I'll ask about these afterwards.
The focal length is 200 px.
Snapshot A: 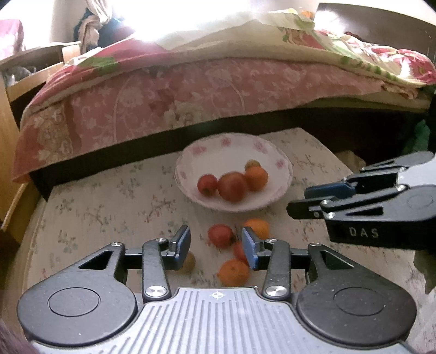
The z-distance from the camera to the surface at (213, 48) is twelve inches.
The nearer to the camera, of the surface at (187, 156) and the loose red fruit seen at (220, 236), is the loose red fruit seen at (220, 236).
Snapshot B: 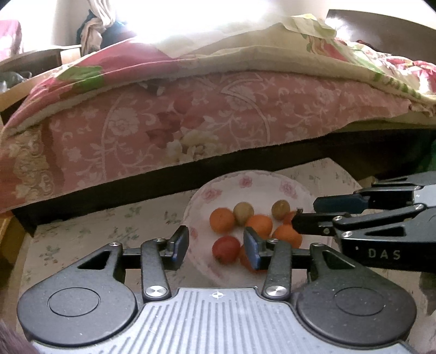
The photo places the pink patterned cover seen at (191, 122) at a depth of ten inches.
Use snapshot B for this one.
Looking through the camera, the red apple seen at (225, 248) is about eight inches away.
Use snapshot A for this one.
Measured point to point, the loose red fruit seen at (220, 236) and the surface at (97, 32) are one hundred six inches apart.
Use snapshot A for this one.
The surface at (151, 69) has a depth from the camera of twelve inches.
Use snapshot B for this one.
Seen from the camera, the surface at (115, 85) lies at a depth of eight inches.
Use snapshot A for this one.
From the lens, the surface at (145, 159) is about fifteen inches away.
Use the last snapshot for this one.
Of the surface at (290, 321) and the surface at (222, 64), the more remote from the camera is the surface at (222, 64).
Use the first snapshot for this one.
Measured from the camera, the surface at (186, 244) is five inches away.
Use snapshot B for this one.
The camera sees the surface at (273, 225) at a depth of ten inches.
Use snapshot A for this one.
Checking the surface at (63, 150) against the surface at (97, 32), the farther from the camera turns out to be the surface at (97, 32).
